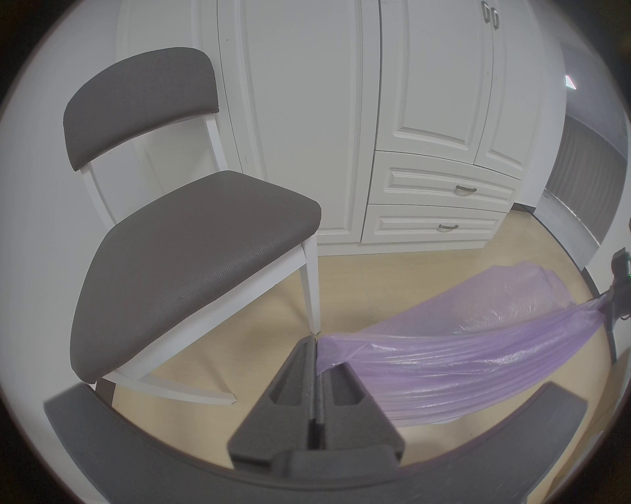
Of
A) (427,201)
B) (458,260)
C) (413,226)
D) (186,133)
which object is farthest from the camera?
(458,260)

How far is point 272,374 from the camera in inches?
16.56

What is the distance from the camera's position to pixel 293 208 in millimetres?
209

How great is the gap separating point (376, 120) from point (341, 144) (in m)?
0.118

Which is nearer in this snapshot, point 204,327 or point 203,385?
point 204,327

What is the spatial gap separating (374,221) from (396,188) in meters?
0.147

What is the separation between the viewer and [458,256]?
0.716 meters

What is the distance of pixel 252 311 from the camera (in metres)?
0.571

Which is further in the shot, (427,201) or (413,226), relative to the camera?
(413,226)

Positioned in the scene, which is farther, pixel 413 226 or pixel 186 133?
pixel 413 226

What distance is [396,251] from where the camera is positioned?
741 millimetres

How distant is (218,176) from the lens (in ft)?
1.143

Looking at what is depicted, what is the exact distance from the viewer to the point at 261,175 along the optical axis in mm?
483

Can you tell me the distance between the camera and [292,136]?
1.340 ft

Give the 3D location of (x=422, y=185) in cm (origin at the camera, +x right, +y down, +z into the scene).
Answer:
(37.1, -23.0, 50.3)

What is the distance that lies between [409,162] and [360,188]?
18.0 cm

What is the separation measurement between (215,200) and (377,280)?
608mm

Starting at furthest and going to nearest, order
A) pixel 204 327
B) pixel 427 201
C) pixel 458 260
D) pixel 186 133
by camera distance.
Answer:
pixel 458 260
pixel 427 201
pixel 186 133
pixel 204 327

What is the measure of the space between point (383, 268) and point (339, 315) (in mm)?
290

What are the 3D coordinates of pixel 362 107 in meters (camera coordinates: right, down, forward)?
(0.123, -0.380, 0.351)

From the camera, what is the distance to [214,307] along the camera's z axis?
170 millimetres

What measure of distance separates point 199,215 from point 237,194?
68mm

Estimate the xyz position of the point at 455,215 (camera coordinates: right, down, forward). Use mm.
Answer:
(593, -157, 582)
